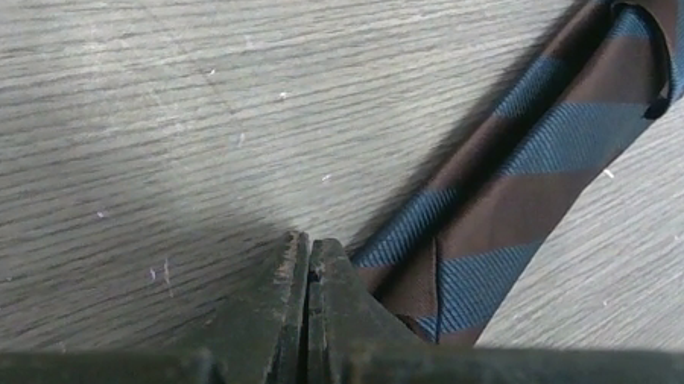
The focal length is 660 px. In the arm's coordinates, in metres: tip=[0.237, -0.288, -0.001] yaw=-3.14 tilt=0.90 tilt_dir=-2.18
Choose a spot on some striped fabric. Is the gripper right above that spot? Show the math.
Striped fabric: at (440, 261)
Going straight down, the gripper lands at: (301, 252)
Offset right in the picture ≈ 0.031 m
Offset up in the picture ≈ -0.004 m
Picture right, in the arm's axes = (cos(yaw), sin(yaw)) = (cos(-3.14), sin(-3.14)) = (-1.000, -0.002)
Picture up, in the arm's axes = (-sin(yaw), cos(yaw)) = (0.002, -1.000)
Move = offset right * picture right + offset up * picture up = 0.031 * (-1.000, -0.002) + (-0.004) * (0.002, -1.000) = (-0.031, 0.004) m
Target = tip + move = (0.237, -0.288) + (-0.031, 0.004) = (0.206, -0.284) m
Distance to move = sqrt((-0.031)^2 + 0.004^2) = 0.031 m
Lined up (within 0.02 m)? 0.031 >= 0.02, so no
